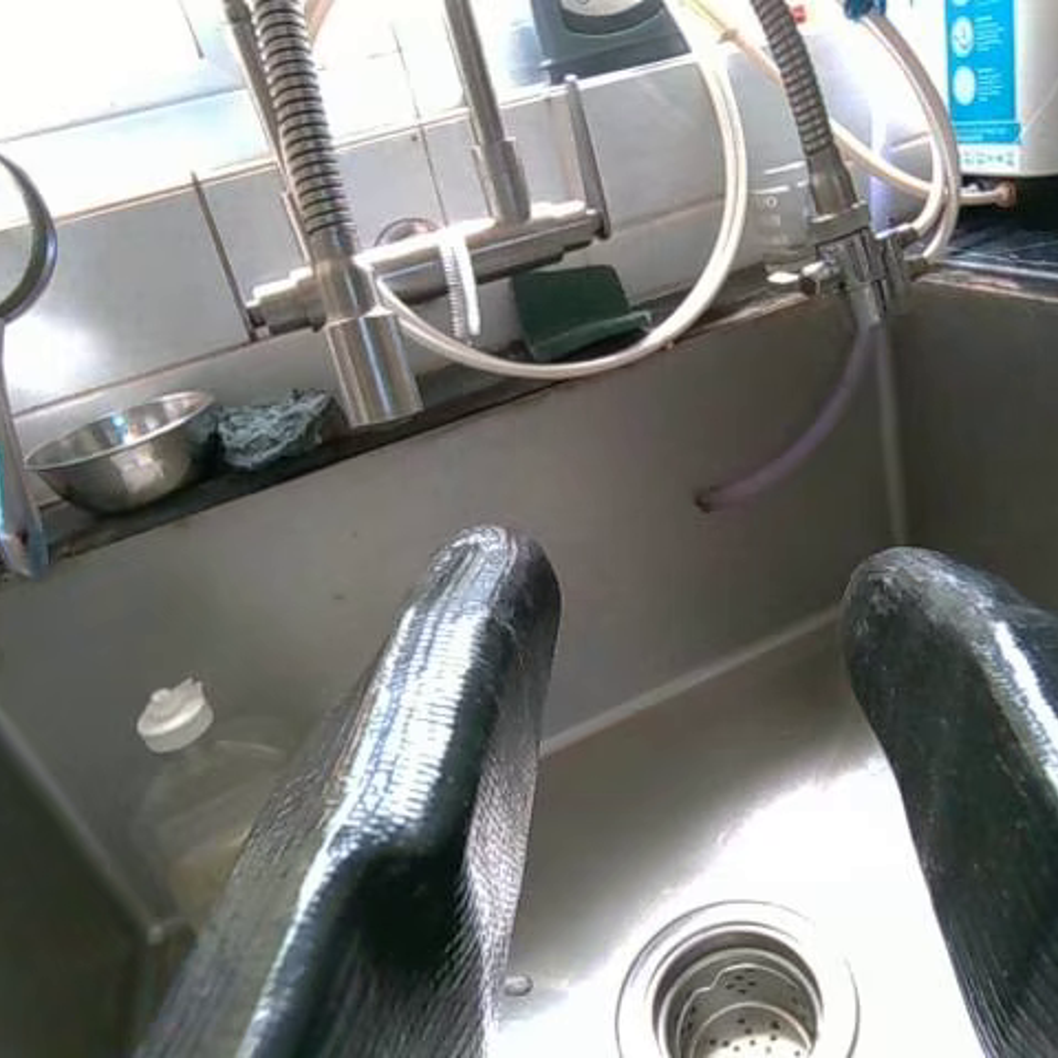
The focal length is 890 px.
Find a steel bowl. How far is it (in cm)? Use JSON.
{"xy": [133, 457], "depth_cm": 40.6}
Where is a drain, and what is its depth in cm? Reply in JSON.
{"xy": [739, 979], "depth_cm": 41.7}
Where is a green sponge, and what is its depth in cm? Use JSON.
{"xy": [574, 309], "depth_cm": 50.1}
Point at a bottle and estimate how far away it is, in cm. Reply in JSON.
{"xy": [221, 770], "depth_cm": 39.7}
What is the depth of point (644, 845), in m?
0.495
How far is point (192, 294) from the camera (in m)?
0.438
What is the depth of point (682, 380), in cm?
50.7
